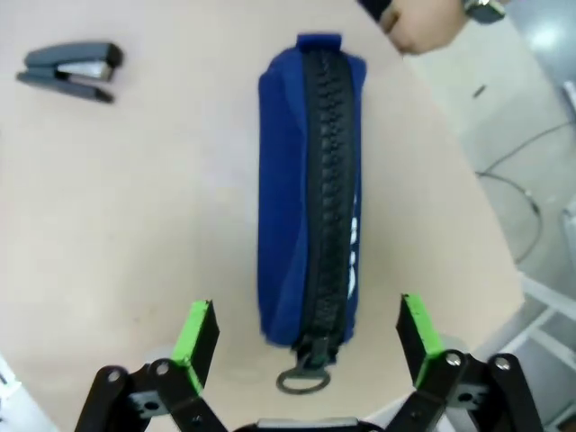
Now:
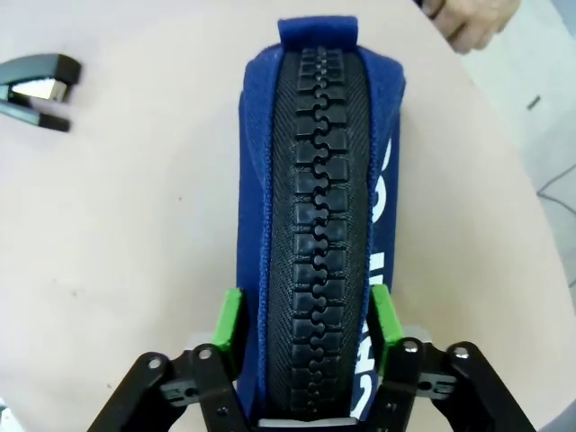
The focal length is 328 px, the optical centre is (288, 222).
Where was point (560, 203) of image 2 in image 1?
[507, 181]
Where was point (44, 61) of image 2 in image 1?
[94, 47]
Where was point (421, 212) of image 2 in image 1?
[379, 155]
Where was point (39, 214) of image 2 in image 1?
[78, 173]
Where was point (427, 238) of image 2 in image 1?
[384, 171]
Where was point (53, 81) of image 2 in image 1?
[103, 64]
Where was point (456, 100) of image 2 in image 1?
[400, 83]
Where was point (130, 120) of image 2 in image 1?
[170, 95]
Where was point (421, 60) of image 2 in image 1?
[376, 57]
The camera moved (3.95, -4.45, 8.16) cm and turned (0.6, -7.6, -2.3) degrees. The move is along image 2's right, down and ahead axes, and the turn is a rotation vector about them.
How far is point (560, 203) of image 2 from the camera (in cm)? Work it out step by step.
In image 1: (507, 181)
Lens distortion: too large to triangulate
Depth ≈ 81.5 cm
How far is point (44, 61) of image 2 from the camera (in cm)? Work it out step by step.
In image 1: (94, 47)
Lens distortion: too large to triangulate
Depth ≈ 16.7 cm
